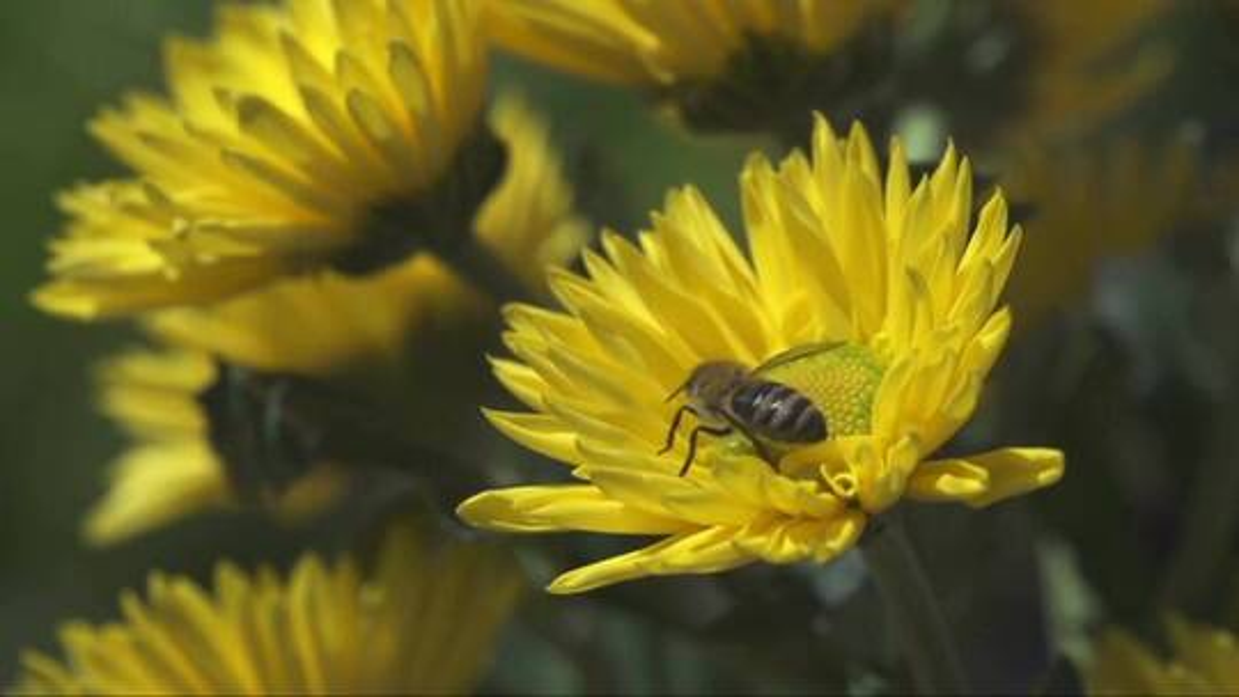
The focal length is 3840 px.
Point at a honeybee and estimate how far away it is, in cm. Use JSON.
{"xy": [746, 406], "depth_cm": 32.2}
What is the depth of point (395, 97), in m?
0.358
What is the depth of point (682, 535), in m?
0.308
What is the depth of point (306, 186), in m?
0.359
